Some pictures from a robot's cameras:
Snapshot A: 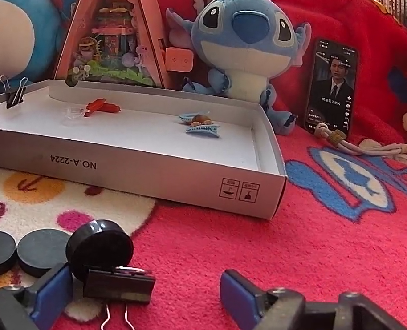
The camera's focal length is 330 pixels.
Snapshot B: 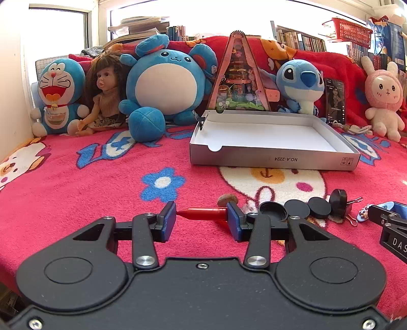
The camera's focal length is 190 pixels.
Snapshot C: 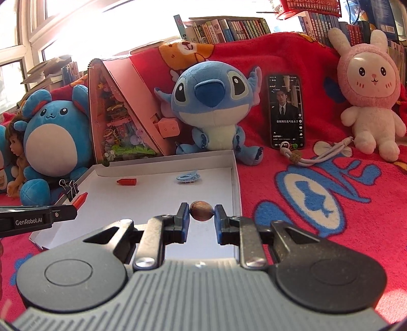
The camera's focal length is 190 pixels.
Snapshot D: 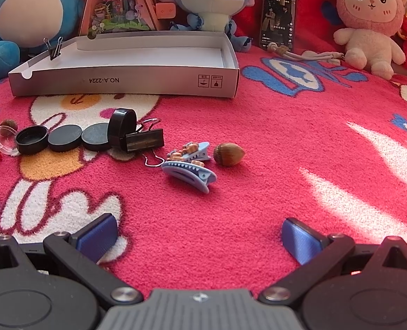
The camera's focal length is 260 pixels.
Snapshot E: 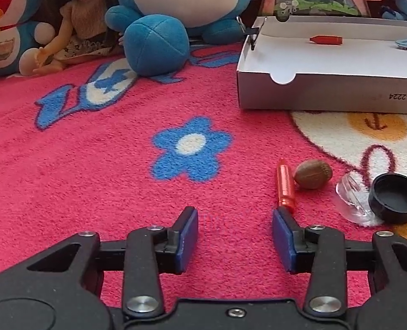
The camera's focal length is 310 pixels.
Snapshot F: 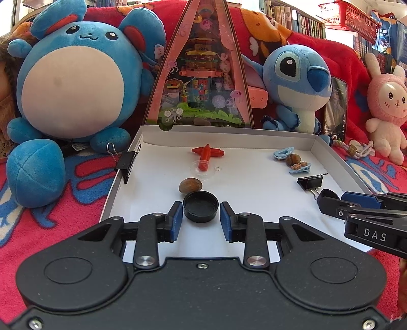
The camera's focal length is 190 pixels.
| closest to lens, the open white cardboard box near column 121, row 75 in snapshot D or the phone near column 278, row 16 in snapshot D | the open white cardboard box |
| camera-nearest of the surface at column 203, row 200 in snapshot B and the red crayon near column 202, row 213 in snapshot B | the red crayon near column 202, row 213 in snapshot B |
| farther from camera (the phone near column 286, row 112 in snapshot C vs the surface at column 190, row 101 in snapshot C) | the phone near column 286, row 112 in snapshot C |
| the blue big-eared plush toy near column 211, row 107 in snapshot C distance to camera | 29.3 centimeters |
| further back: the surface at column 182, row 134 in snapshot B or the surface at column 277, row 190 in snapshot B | the surface at column 182, row 134 in snapshot B |
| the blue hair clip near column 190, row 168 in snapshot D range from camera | 17.6 centimeters |
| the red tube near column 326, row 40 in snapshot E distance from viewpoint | 37.2 centimeters |
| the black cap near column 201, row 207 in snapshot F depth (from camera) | 17.7 centimeters |
